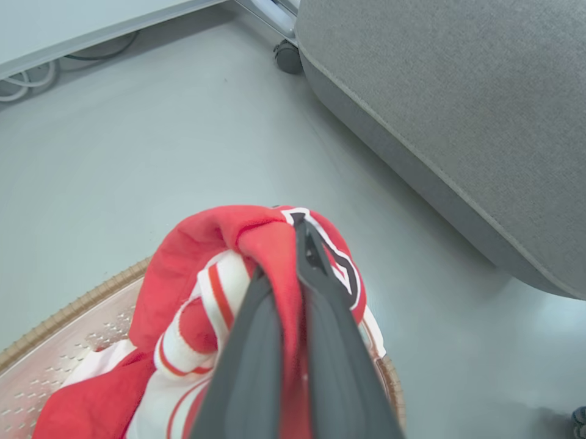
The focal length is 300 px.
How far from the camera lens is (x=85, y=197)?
40.9 centimetres

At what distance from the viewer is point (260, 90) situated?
1.842 feet

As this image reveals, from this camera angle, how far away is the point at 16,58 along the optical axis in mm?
393

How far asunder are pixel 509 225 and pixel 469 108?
0.146 metres

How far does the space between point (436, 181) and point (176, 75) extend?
1.570ft

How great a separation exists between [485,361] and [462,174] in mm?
268

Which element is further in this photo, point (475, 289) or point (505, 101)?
point (475, 289)

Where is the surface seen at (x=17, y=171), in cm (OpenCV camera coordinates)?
(-38.2, -6.6, 40.6)

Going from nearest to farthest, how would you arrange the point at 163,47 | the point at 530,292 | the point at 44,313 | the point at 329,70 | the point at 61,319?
the point at 61,319 < the point at 44,313 < the point at 329,70 < the point at 530,292 < the point at 163,47

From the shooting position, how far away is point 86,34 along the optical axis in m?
0.435

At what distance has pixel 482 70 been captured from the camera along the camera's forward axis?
27.9 centimetres

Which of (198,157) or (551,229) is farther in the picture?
(198,157)

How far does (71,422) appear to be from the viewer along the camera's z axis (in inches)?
9.52

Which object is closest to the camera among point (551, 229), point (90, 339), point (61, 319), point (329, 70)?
point (61, 319)

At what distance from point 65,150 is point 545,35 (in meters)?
0.587

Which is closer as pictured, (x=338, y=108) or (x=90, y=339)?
(x=90, y=339)

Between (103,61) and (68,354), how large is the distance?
50.6cm

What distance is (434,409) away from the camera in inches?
14.66

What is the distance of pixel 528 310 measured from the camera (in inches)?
17.96

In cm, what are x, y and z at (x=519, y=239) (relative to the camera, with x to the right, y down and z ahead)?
(26.6, 2.4, 34.1)

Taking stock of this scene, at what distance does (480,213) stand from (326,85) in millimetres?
284

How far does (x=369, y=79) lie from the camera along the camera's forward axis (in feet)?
1.248

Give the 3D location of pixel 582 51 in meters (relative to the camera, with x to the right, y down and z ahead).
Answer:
(0.237, -0.138, 0.224)
